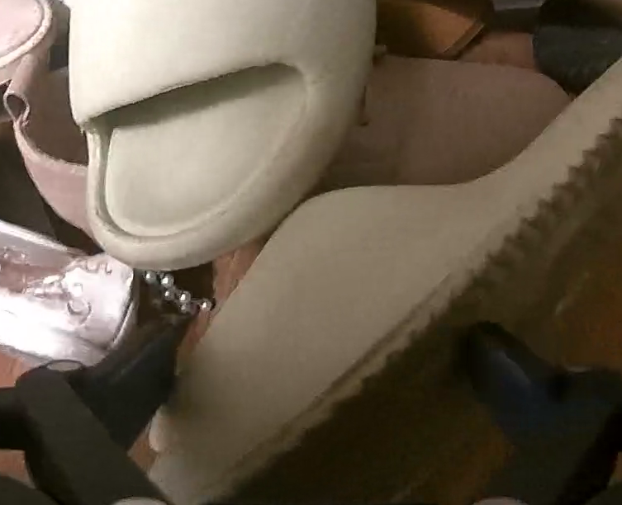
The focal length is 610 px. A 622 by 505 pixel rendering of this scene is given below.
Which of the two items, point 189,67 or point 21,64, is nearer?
point 189,67

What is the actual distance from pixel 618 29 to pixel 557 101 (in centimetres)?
5.1

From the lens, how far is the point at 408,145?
233 millimetres

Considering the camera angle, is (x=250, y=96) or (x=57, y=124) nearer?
(x=250, y=96)

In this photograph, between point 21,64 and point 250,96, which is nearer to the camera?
point 250,96

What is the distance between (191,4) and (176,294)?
0.462ft

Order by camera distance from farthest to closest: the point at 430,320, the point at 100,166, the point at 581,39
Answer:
the point at 581,39
the point at 100,166
the point at 430,320

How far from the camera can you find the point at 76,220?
25.9 cm

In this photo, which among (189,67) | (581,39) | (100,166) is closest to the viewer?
(189,67)

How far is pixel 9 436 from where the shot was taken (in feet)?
0.27

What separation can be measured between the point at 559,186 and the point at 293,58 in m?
0.08

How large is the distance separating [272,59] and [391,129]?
0.08 metres

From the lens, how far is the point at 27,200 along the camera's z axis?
0.32 meters

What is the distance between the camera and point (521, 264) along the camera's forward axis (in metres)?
0.12

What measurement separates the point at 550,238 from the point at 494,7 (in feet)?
0.74

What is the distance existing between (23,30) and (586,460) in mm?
251

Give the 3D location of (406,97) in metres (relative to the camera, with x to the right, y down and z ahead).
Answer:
(0.038, -0.060, 0.235)

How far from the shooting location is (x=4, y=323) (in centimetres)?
22.6

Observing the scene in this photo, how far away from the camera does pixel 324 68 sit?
168 millimetres

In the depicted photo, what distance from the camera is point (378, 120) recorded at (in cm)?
23.0

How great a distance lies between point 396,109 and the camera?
23.2 cm

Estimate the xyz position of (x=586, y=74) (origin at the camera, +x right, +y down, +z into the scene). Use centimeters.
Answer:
(12.7, -8.0, 25.7)

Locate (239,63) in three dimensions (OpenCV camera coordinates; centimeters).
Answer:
(-2.0, -5.2, 16.3)
